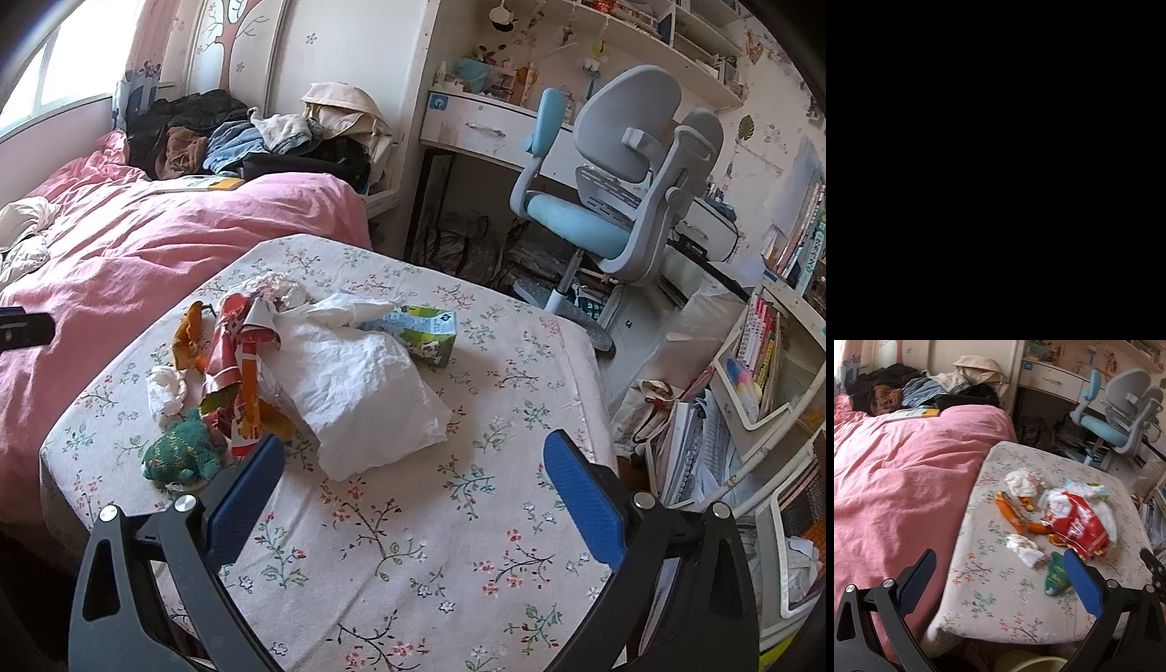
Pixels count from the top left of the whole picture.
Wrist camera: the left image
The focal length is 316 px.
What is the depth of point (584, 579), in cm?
15.3
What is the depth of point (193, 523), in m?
0.057
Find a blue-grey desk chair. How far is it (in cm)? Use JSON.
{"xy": [614, 207], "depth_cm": 55.0}
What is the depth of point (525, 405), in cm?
29.0
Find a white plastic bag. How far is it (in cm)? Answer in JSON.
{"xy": [360, 397], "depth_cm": 19.1}
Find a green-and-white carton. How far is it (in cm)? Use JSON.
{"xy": [426, 334], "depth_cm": 29.5}
